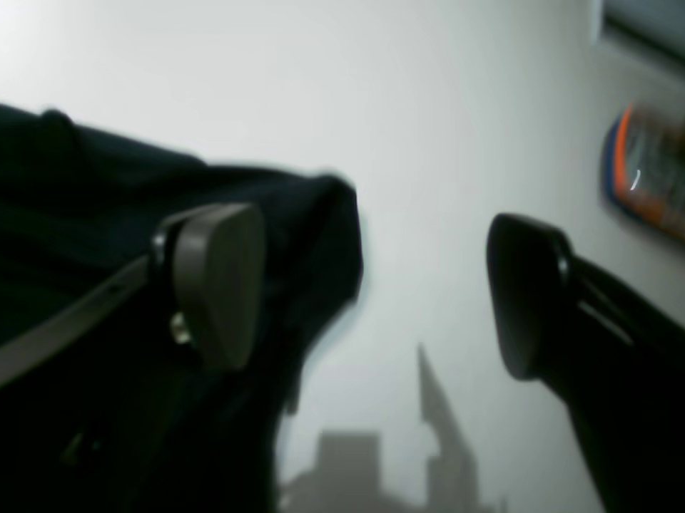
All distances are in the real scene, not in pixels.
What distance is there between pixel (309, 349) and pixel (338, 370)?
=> 2.3 centimetres
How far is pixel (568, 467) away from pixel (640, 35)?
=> 47.3 centimetres
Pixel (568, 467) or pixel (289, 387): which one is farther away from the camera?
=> Pixel (568, 467)
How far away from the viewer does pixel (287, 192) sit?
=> 25.0 centimetres
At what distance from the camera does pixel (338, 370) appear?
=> 24.8 centimetres
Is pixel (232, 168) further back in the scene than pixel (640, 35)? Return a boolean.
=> False
